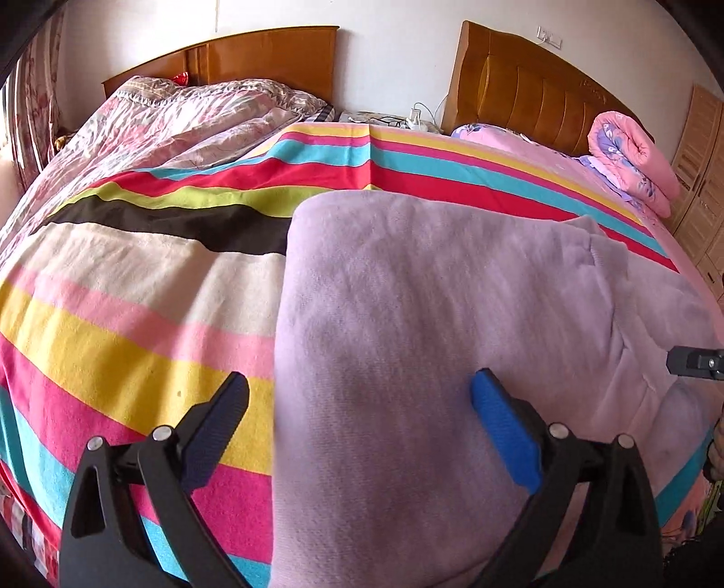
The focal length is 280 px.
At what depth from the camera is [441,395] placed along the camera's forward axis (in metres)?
0.10

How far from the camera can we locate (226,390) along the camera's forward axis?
0.09m

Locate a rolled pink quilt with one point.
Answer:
[634,158]

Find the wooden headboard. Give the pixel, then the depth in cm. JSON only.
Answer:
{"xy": [534, 86], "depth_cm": 93.5}

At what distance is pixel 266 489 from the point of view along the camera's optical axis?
9.3 cm

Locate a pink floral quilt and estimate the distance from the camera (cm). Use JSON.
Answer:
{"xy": [181, 122], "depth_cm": 81.6}

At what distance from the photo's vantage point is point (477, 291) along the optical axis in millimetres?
131

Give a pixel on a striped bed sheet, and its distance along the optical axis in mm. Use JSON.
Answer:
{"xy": [136, 317], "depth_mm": 125}

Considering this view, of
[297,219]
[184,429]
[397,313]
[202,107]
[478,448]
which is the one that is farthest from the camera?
[202,107]

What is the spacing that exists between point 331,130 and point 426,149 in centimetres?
14.5

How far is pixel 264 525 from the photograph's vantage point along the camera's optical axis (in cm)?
8.2

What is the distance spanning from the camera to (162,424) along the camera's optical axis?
0.10m

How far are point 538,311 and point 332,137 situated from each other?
34.1cm

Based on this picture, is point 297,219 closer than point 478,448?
No

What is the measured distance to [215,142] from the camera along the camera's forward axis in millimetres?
659

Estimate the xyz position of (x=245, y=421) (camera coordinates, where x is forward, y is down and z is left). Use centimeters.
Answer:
(11.1, 5.7, 5.3)

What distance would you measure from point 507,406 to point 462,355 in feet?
0.11

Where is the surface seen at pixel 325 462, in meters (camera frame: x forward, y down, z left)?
(0.083, 0.057, 0.012)

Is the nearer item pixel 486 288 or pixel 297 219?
pixel 486 288

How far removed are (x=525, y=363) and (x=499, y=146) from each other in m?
1.08

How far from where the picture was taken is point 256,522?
82 mm
